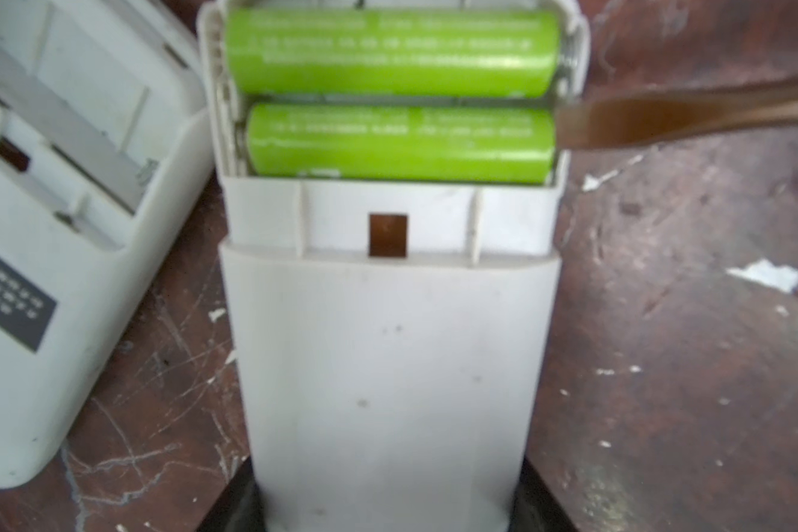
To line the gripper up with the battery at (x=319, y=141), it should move 0.010 meters to the left and 0.074 meters up.
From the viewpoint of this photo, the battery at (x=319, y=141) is 0.060 meters away.
